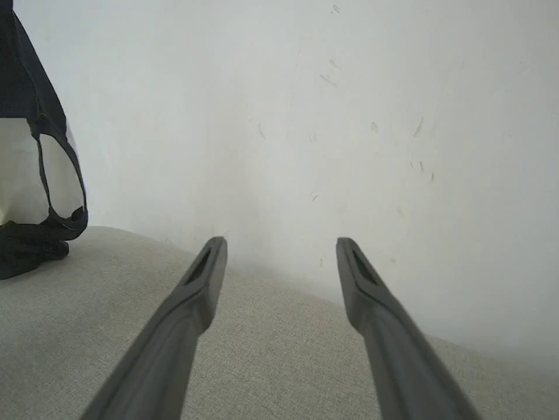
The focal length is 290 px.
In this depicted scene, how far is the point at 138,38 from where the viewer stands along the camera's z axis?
0.59 m

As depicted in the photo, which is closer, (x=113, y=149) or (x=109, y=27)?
(x=109, y=27)

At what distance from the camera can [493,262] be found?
0.40 metres

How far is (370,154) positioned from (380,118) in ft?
0.17

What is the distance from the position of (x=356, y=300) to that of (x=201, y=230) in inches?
24.77

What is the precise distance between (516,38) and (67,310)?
2.059 feet

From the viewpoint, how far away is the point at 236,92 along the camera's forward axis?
0.52 metres

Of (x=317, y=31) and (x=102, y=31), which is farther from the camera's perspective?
(x=102, y=31)

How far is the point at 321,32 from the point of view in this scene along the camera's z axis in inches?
16.62

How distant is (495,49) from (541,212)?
21.1 centimetres

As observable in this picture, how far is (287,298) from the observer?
42.9 centimetres

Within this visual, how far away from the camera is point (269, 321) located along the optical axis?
370mm

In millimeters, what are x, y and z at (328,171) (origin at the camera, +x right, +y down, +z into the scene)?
(81, -65, 481)

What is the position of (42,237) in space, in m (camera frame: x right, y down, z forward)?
(-0.371, 0.043, 0.446)

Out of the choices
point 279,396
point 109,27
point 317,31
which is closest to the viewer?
point 279,396

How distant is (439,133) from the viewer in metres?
0.39

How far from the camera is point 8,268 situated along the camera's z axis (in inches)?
15.97
